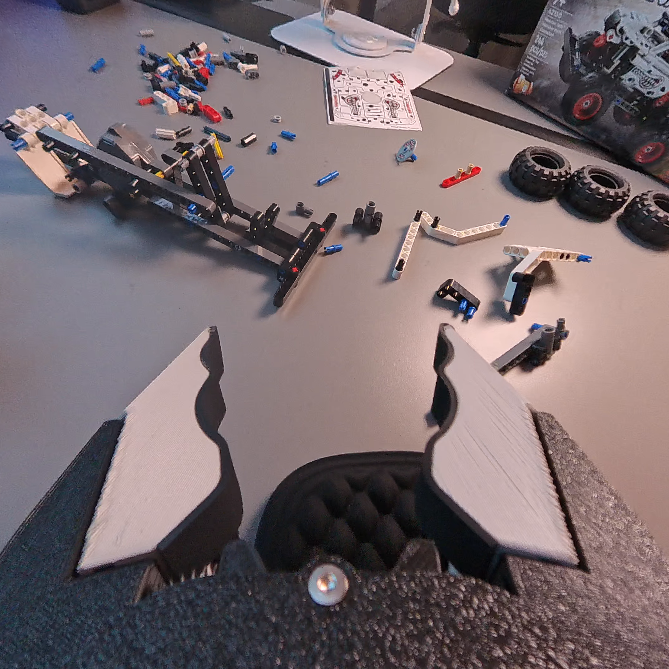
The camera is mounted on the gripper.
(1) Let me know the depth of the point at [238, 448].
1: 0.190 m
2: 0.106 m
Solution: 1
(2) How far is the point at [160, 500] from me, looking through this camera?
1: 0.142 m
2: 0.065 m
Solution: 2
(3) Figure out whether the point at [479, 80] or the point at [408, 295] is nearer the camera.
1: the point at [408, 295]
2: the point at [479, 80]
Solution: 1
